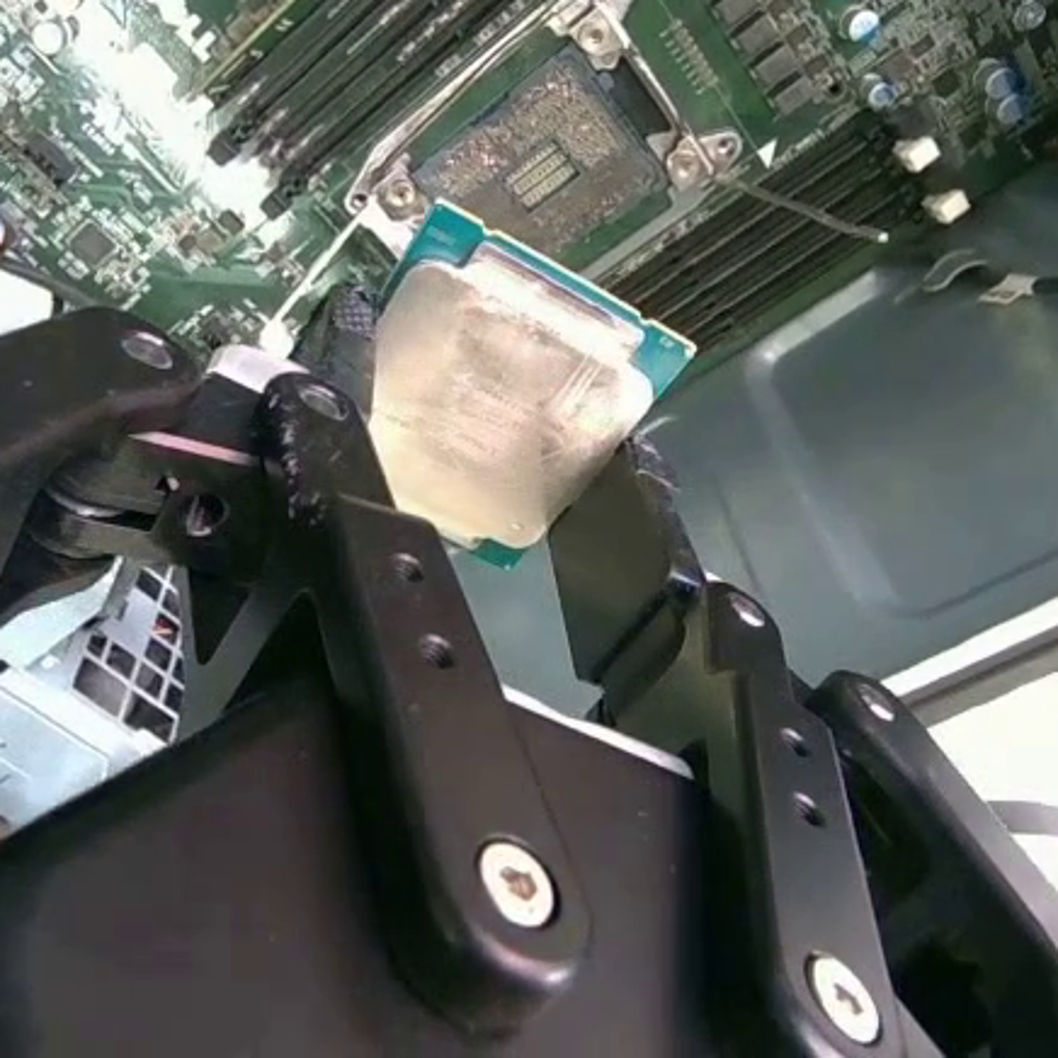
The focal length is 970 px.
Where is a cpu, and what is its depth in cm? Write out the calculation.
Location: (498, 413)
Endpoints: (375, 325), (605, 461)
Size in the image = √((605 − 375)² + (461 − 325)²) = 267 px
Actual size ≈ 4.2 cm
Depth = focal length × actual size ÷ size in the image = 970 × 4.2 ÷ 267 = 15.3 cm
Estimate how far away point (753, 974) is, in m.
0.067
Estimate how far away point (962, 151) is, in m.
0.280
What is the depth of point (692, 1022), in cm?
6.7
